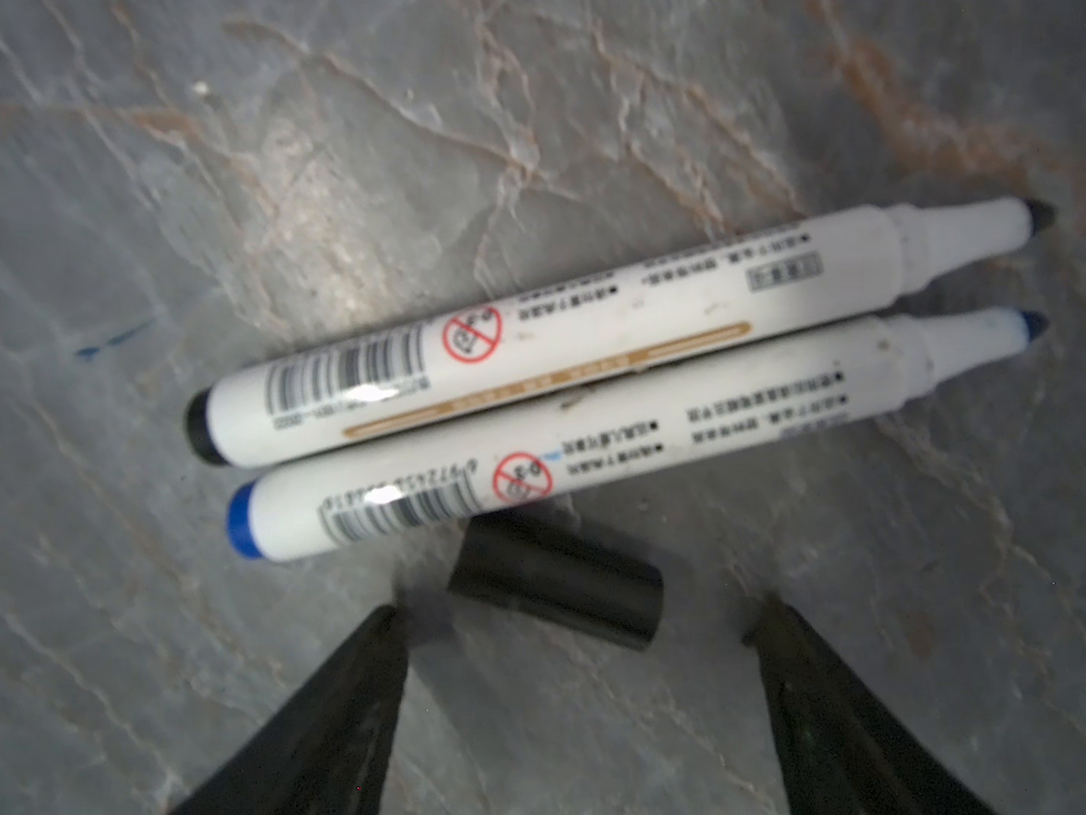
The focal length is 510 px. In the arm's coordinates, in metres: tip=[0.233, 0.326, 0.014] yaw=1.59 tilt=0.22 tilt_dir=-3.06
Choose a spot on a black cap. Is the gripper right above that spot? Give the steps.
Black cap: pixel (196, 418)
Going straight down, the gripper lands at: (576, 625)
Error right in the image: about -0.054 m
Error up in the image: about 0.045 m
Image right, in the arm's axes = (cos(yaw), sin(yaw)) = (cos(1.59), sin(1.59)) = (-0.019, 1.000)
Image up, in the arm's axes = (-sin(yaw), cos(yaw)) = (-1.000, -0.019)
Move = error right * image right + error up * image up = -0.054 * (-0.019, 1.000) + 0.045 * (-1.000, -0.019) = (-0.044, -0.055) m
Target = tip + move = (0.233, 0.326) + (-0.044, -0.055) = (0.189, 0.271) m
Distance to move = sqrt((-0.044)^2 + (-0.055)^2) = 0.070 m
Lined up (within 0.02 m)? 0.070 >= 0.02, so no
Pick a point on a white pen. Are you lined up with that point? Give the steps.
White pen: pixel (772, 390)
Going straight down, the gripper lands at: (576, 625)
Error right in the image: about 0.027 m
Error up in the image: about 0.048 m
Image right, in the arm's axes = (cos(yaw), sin(yaw)) = (cos(1.59), sin(1.59)) = (-0.019, 1.000)
Image up, in the arm's axes = (-sin(yaw), cos(yaw)) = (-1.000, -0.019)
Move = error right * image right + error up * image up = 0.027 * (-0.019, 1.000) + 0.048 * (-1.000, -0.019) = (-0.049, 0.026) m
Target = tip + move = (0.233, 0.326) + (-0.049, 0.026) = (0.184, 0.352) m
Distance to move = sqrt((-0.049)^2 + 0.026^2) = 0.055 m
Lined up (within 0.02 m)? 0.055 >= 0.02, so no
